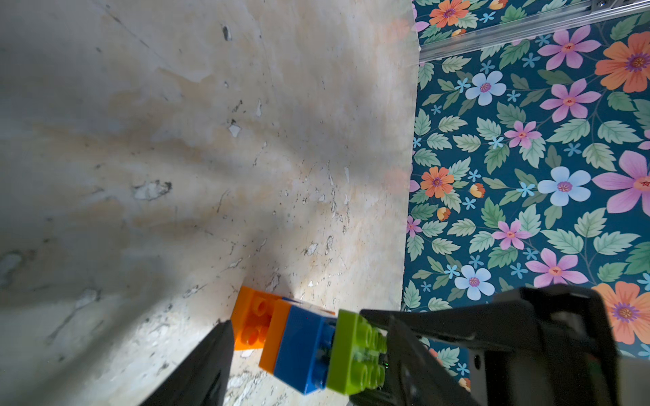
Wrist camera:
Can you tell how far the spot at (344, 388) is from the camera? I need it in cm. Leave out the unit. 9.9
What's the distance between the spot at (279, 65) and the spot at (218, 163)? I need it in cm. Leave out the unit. 8.2
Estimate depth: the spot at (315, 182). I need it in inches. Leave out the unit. 8.2
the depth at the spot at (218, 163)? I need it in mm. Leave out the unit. 122
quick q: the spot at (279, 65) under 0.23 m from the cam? Yes
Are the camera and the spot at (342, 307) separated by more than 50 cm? No
